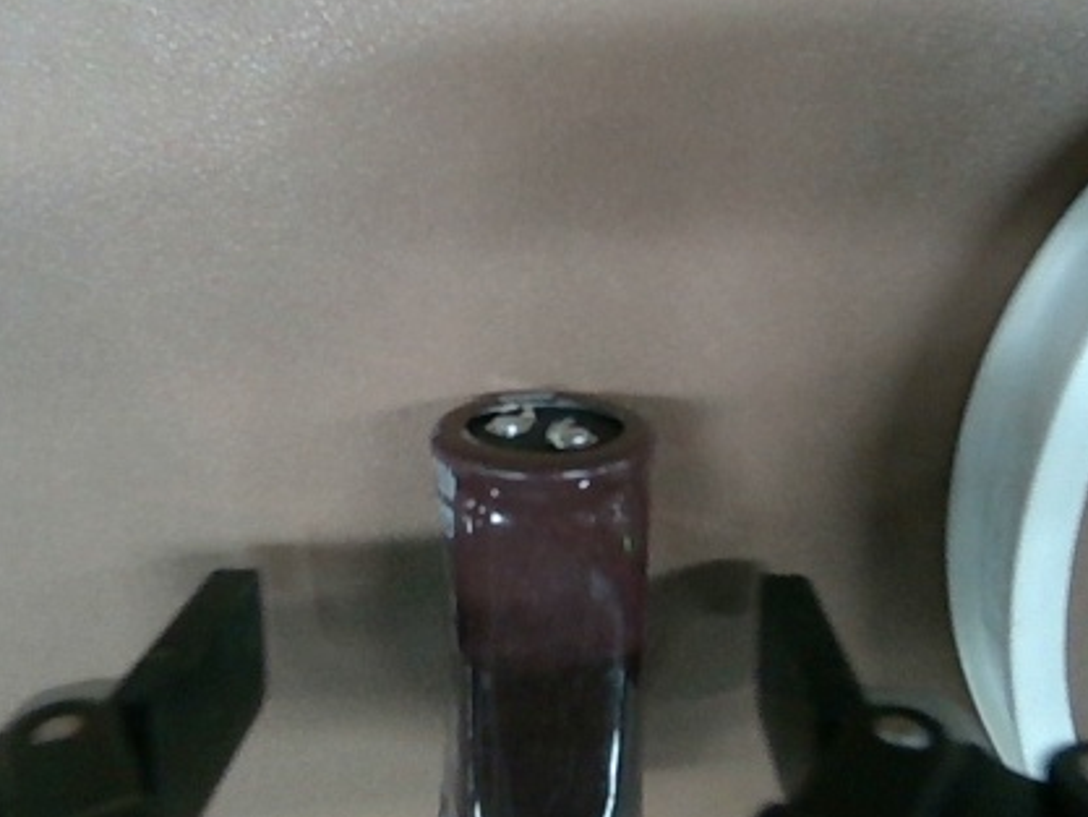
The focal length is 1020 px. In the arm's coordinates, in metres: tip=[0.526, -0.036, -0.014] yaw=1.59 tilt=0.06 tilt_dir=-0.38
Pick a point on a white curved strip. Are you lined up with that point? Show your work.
White curved strip: at (1081, 322)
Where the gripper would land: (508, 644)
Gap right in the image ≈ 0.075 m
Gap up in the image ≈ 0.059 m
Image right, in the arm's axes = (cos(yaw), sin(yaw)) = (cos(1.59), sin(1.59)) = (-0.019, 1.000)
Image up, in the arm's axes = (-sin(yaw), cos(yaw)) = (-1.000, -0.019)
Move = gap right × image right + gap up × image up = 0.075 × (-0.019, 1.000) + 0.059 × (-1.000, -0.019) = (-0.060, 0.074) m
New position = tip + move = (0.526, -0.036) + (-0.060, 0.074) = (0.466, 0.038) m
Distance to move = √((-0.060)² + 0.074²) = 0.095 m
Lined up (within 0.02 m)? 0.095 ≥ 0.02, so no
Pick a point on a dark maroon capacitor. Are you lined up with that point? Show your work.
Dark maroon capacitor: at (544, 473)
Where the gripper would land: (508, 644)
Gap right in the image ≈ 0.008 m
Gap up in the image ≈ 0.041 m
Image right, in the arm's axes = (cos(yaw), sin(yaw)) = (cos(1.59), sin(1.59)) = (-0.019, 1.000)
Image up, in the arm's axes = (-sin(yaw), cos(yaw)) = (-1.000, -0.019)
Move = gap right × image right + gap up × image up = 0.008 × (-0.019, 1.000) + 0.041 × (-1.000, -0.019) = (-0.041, 0.007) m
New position = tip + move = (0.526, -0.036) + (-0.041, 0.007) = (0.485, -0.029) m
Distance to move = √((-0.041)² + 0.007²) = 0.042 m
Lined up (within 0.02 m)? 0.042 ≥ 0.02, so no
